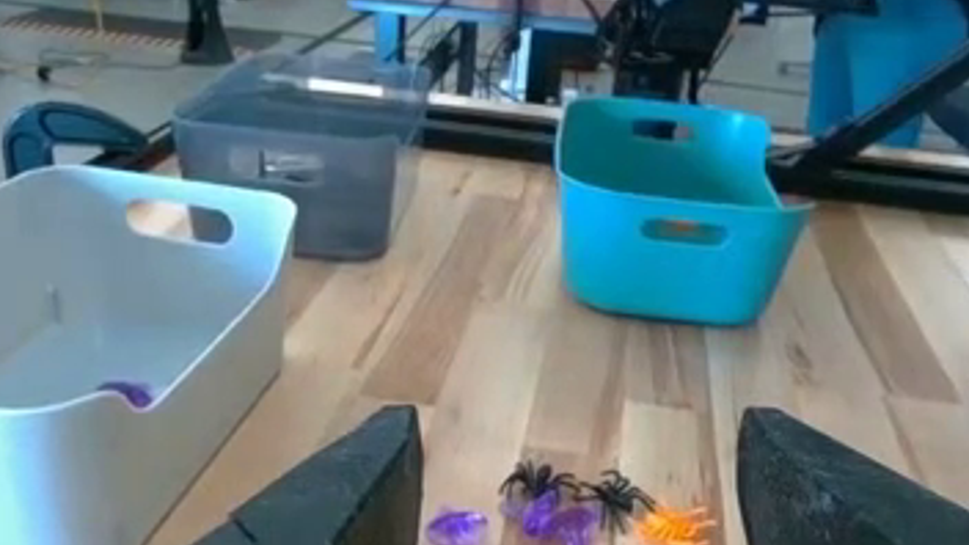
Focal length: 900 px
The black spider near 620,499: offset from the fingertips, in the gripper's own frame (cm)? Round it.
right by 4 cm; down by 15 cm; forward by 22 cm
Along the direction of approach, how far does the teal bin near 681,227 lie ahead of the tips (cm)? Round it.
around 39 cm
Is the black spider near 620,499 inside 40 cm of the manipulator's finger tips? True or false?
true
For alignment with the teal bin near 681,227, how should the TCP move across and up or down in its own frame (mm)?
right by 85 mm; down by 76 mm
